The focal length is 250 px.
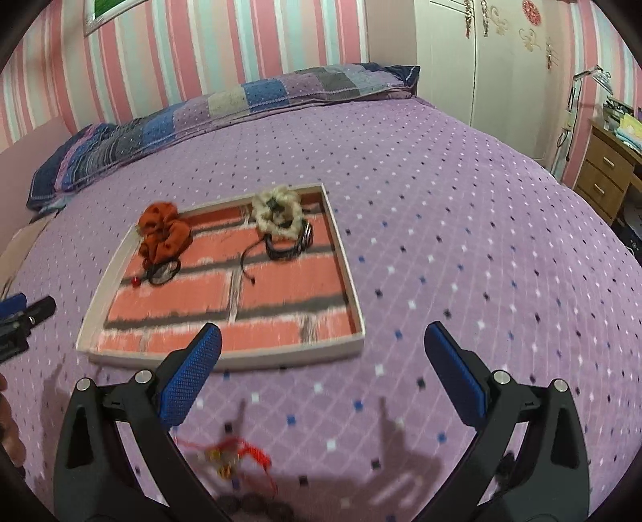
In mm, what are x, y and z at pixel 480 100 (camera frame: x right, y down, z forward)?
(928, -896, 1003)

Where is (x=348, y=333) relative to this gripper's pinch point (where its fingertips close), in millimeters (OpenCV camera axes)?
(24, 33, 86)

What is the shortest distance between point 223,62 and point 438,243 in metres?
1.615

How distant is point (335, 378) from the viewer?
0.185m

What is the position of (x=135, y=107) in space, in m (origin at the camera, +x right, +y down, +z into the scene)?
(-1.236, -0.986, 1.080)

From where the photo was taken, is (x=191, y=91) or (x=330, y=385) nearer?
(x=330, y=385)

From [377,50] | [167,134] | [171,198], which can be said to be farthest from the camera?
[377,50]

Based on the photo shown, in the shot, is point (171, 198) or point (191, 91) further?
point (191, 91)

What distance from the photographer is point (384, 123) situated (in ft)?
2.139

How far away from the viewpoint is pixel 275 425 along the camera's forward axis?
15.7 centimetres

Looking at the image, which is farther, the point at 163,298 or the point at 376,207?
the point at 376,207

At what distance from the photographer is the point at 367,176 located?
1.362 feet

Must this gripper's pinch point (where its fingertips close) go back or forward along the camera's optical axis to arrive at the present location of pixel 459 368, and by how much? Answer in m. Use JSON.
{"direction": "back", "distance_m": 0.057}

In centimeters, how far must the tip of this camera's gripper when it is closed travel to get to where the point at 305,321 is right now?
10.3

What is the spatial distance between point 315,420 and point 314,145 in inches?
21.51

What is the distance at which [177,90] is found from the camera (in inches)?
44.13

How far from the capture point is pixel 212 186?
0.452m

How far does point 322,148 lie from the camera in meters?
0.527

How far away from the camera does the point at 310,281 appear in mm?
263

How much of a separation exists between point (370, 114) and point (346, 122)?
169 mm

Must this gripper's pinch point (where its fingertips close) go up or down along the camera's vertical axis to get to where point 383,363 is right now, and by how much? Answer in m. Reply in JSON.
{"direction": "down", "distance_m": 0.053}

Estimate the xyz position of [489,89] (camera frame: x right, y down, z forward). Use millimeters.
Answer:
(991, -973, 950)

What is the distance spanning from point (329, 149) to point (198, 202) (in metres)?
0.302

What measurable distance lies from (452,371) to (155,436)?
0.327 ft

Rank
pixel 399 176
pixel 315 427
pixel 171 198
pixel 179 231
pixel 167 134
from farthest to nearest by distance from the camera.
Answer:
pixel 167 134, pixel 171 198, pixel 399 176, pixel 179 231, pixel 315 427

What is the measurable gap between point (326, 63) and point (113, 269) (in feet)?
5.377

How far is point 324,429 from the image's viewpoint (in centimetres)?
15.3
